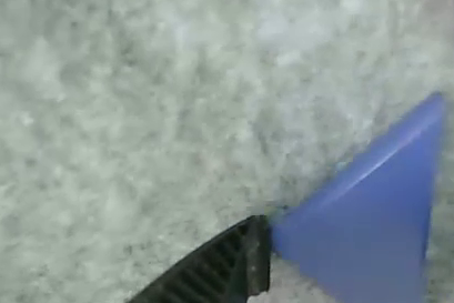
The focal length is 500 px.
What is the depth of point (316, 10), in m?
0.094
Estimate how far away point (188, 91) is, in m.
0.103
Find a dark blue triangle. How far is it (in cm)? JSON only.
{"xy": [357, 236], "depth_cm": 10.9}
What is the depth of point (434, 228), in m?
0.116
